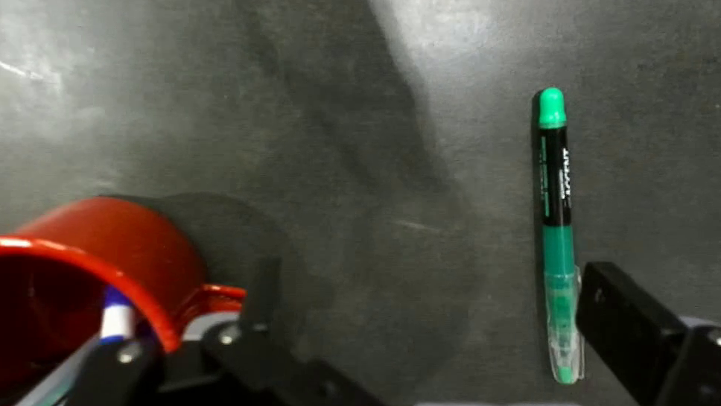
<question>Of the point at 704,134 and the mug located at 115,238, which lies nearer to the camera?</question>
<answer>the mug located at 115,238</answer>
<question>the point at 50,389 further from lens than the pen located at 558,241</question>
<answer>no</answer>
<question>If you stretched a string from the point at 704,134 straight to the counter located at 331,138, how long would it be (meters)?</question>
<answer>0.16 meters</answer>
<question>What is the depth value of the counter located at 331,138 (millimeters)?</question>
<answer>227 millimeters</answer>
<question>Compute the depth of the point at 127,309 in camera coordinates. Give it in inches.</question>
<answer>8 inches</answer>
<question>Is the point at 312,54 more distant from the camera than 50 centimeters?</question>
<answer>no</answer>
